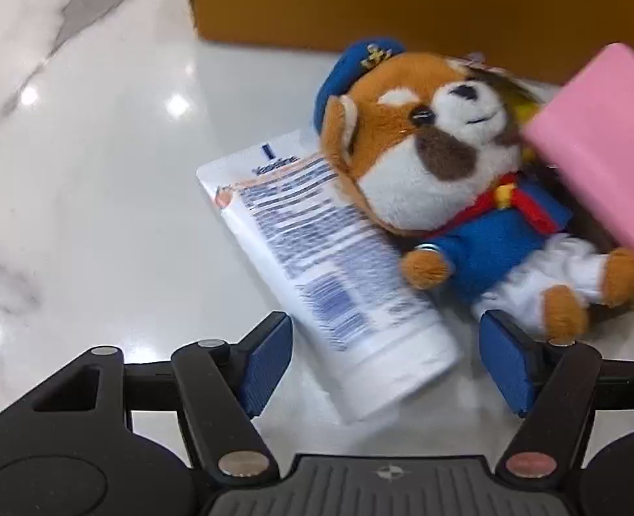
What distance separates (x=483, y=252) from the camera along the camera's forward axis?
0.15 metres

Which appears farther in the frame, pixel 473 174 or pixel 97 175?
pixel 97 175

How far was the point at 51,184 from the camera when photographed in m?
0.18

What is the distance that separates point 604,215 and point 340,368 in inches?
3.94

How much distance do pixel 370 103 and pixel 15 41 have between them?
0.645ft

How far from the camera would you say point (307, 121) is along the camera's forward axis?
0.21 meters

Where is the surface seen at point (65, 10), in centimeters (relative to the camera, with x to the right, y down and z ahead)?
(-14.1, -12.6, 21.4)

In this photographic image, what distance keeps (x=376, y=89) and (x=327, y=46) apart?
0.08 m

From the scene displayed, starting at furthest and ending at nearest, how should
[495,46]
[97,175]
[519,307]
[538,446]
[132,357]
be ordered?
[495,46]
[97,175]
[132,357]
[519,307]
[538,446]

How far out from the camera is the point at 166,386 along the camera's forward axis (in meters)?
0.10

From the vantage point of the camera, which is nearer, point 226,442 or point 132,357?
point 226,442

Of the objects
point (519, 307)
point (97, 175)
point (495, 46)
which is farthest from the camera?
point (495, 46)

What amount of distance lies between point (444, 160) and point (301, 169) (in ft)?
0.21

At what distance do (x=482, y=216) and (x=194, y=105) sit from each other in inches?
5.14

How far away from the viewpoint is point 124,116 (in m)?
0.20

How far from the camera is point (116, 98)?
0.653ft

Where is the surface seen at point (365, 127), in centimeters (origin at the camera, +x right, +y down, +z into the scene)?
(1.5, -4.2, 15.2)

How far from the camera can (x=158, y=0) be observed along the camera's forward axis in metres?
0.22

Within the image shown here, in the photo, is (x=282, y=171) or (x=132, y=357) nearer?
(x=132, y=357)

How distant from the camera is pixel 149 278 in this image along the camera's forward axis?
0.18 m

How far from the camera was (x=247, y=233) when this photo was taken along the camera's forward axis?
17.4 centimetres

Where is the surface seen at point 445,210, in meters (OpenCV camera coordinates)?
(0.040, -0.015, 0.149)
